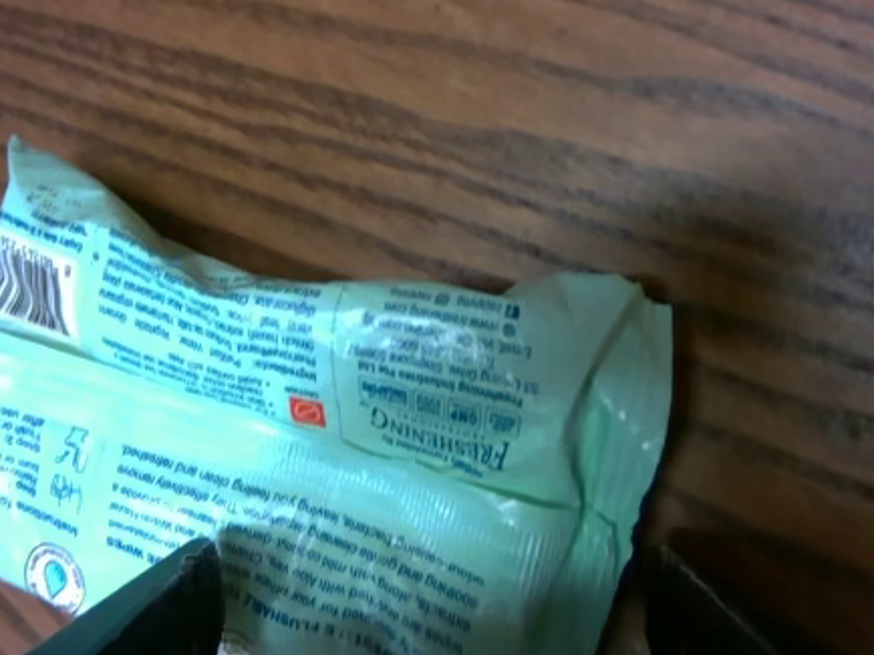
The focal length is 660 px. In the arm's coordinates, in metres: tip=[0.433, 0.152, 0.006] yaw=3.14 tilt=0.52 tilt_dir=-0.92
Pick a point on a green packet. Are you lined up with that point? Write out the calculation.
Green packet: pixel (401, 432)
Going straight down, the gripper lands at: (431, 577)
Gap right in the picture: about -0.002 m
Gap up in the picture: about 0.022 m
Picture right, in the arm's axes = (cos(yaw), sin(yaw)) = (cos(3.14), sin(3.14)) = (-1.000, 0.002)
Picture up, in the arm's axes = (-sin(yaw), cos(yaw)) = (-0.002, -1.000)
Move = gap right * picture right + gap up * picture up = -0.002 * (-1.000, 0.002) + 0.022 * (-0.002, -1.000) = (0.002, -0.022) m
Goal = tip + move = (0.433, 0.152) + (0.002, -0.022) = (0.435, 0.130) m
Distance to move = sqrt(0.002^2 + (-0.022)^2) = 0.022 m
Lined up (within 0.02 m)? 0.022 >= 0.02, so no
